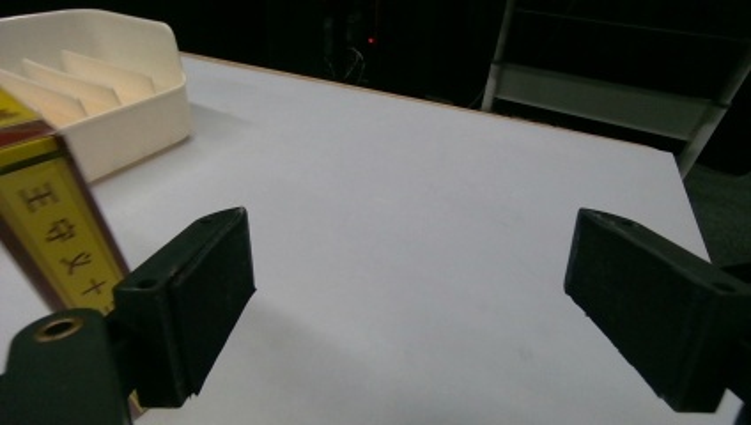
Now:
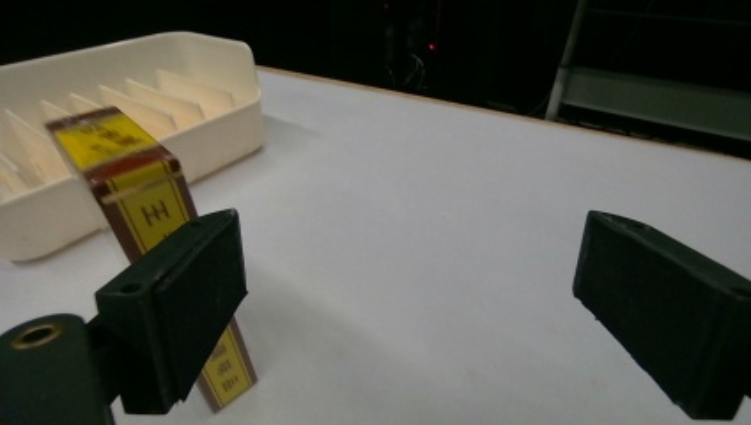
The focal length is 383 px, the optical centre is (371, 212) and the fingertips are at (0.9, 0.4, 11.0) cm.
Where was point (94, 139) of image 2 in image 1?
out of view
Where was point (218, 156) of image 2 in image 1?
[139, 146]
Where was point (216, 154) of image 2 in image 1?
[137, 144]
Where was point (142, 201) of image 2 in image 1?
[21, 184]
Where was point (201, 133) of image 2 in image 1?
[116, 120]
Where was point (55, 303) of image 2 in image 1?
out of view
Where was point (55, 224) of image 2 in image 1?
out of view
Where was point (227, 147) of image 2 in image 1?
[149, 136]
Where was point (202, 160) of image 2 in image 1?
[120, 149]
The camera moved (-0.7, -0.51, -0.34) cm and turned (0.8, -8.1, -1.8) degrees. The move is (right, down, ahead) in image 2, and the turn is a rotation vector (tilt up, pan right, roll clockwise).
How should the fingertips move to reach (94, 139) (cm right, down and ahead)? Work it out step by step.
Same point in image 1: out of view, so can't triangulate
Depth ≈ 11.6 cm
Right of the camera = (x - centre x) × depth / focal length = (94 - 371) × 11.6 / 383 = -8.4 cm
Down from the camera = (y - centre y) × depth / focal length = (139 - 212) × 11.6 / 383 = -2.2 cm
Offset = (right, down, depth) - fingertips = (-8.4, -2.2, 11.6) - (0.9, 0.4, 11.0) = (-9.3, -2.6, 0.6) cm
Between the fingers? no
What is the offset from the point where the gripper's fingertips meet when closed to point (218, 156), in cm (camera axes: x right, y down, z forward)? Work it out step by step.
Same point in image 1: (139, 146)
Lens distortion: small
Corrected for the turn = (139, 146) rotated by (-0.8, 8.1, 1.8) degrees = (210, 150)
Parallax in x = 210 - 218 = -8 px, too small to triangulate
Depth ≈ 31.8 cm
Right of the camera = (x - centre x) × depth / focal length = (218 - 371) × 31.8 / 383 = -12.7 cm
Down from the camera = (y - centre y) × depth / focal length = (156 - 212) × 31.8 / 383 = -4.6 cm
Offset = (right, down, depth) - fingertips = (-12.7, -4.6, 31.8) - (0.9, 0.4, 11.0) = (-13.6, -5.0, 20.8) cm
Between the fingers? no
